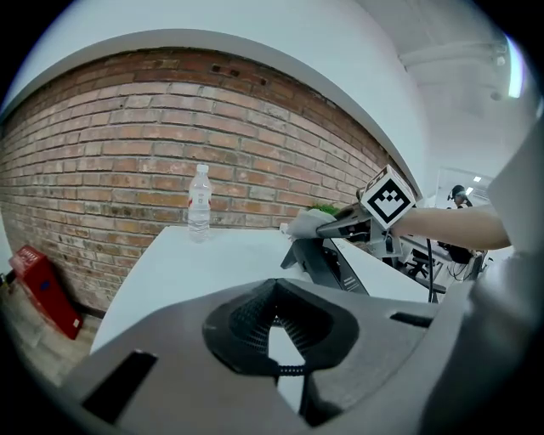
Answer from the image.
more remote of the surface at (342, 240) and the surface at (239, 294): surface at (342, 240)
the surface at (301, 296) depth value (inches): 2.9
closer: the surface at (167, 153) or the surface at (266, 98): surface at (167, 153)
more distant: the surface at (214, 280) or the surface at (381, 164): surface at (381, 164)
the surface at (301, 296)–the surface at (266, 98) distance (inches): 24.9
line length the surface at (167, 153) to the surface at (381, 164) (inches): 53.3
